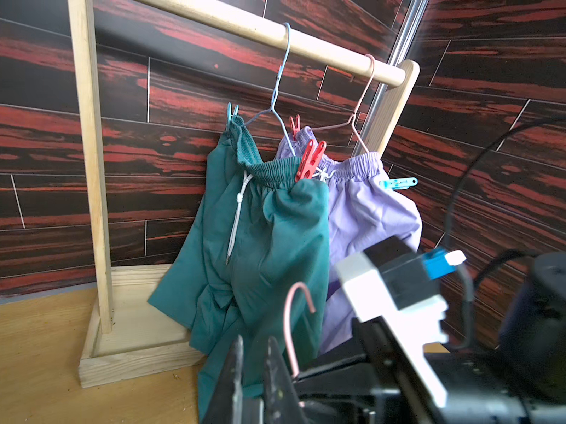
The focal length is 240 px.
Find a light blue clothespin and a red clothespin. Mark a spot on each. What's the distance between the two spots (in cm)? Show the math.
Light blue clothespin: pixel (401, 183), depth ~ 38.9 cm
Red clothespin: pixel (314, 151), depth ~ 30.4 cm
Offset across the image ~ 16.7 cm
Depth offset = 38.9 - 30.4 = 8.5 cm
Distance = sqrt(offset across the image**2 + depth offset**2) = sqrt(16.7**2 + 8.5**2) = 18.7 cm
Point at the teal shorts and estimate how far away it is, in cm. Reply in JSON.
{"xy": [224, 299], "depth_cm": 49.6}
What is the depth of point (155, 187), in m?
0.565
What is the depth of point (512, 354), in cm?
15.4
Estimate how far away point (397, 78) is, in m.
0.438
